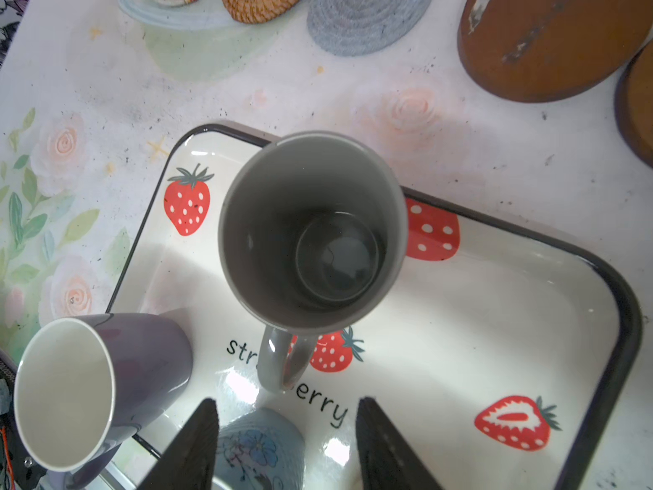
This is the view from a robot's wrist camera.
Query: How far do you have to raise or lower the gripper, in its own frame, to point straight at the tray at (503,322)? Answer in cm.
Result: down 3.6 cm
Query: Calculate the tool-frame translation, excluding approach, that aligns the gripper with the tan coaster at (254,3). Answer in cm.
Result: left 2.7 cm, then up 16.5 cm
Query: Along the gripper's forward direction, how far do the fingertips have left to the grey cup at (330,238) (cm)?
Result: roughly 14.5 cm
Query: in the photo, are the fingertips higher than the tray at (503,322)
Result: no
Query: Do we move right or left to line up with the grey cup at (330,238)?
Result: right
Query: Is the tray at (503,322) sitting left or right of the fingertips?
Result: right
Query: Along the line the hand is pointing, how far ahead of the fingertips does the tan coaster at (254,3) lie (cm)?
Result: roughly 28.3 cm
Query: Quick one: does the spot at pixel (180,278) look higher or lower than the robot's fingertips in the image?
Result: higher
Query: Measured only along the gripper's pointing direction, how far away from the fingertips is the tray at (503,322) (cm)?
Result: roughly 8.5 cm
